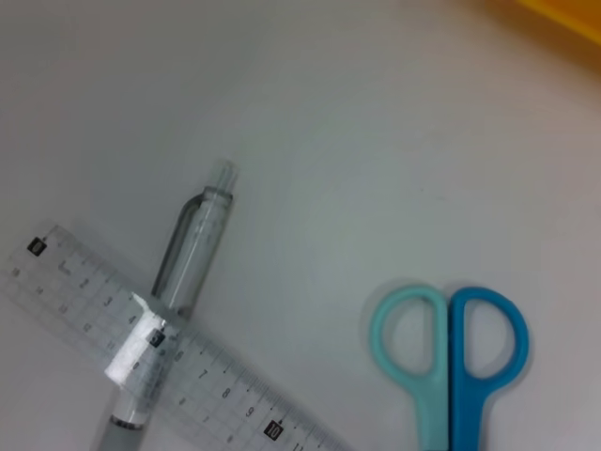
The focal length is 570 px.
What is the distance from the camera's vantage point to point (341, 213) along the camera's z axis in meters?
0.21

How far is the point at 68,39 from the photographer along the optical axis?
0.22 m

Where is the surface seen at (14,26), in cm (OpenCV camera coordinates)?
(-11.3, -7.8, 22.3)

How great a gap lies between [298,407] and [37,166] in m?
0.13

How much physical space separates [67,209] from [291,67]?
3.86 inches

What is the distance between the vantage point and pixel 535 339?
196 mm

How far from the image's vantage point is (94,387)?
0.638 feet

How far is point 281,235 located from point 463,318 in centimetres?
7.0

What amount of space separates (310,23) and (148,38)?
62 mm

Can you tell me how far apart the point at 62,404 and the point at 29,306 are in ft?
0.12

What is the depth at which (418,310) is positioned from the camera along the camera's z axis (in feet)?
0.65

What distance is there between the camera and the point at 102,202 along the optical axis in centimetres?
20.9

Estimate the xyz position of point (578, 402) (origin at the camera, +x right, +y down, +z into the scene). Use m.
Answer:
(0.091, 0.059, 0.193)

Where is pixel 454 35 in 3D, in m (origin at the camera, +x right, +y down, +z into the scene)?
(0.055, -0.072, 0.216)

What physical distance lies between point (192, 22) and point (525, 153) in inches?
5.29

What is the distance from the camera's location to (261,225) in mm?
206

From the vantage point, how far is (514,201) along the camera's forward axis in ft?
0.67

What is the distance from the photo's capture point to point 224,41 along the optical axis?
0.716 feet
